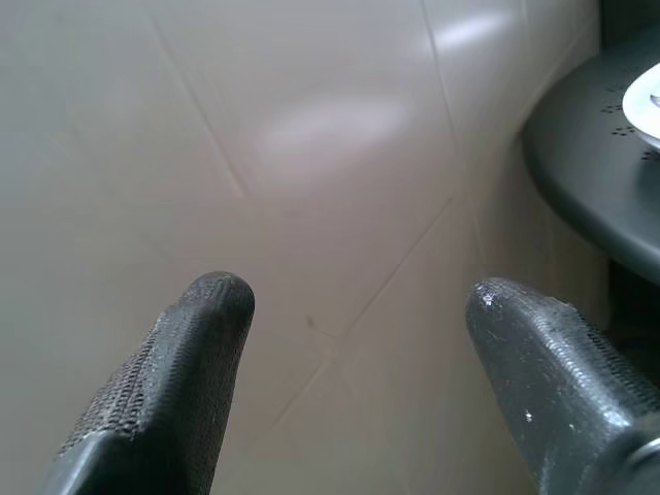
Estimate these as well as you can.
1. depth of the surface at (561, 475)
2.5 inches.
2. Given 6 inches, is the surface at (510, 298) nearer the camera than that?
Yes.
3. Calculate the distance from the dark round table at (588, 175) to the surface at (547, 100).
7.4 inches.
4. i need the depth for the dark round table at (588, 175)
12.1 inches.
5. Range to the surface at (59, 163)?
5.3 inches.
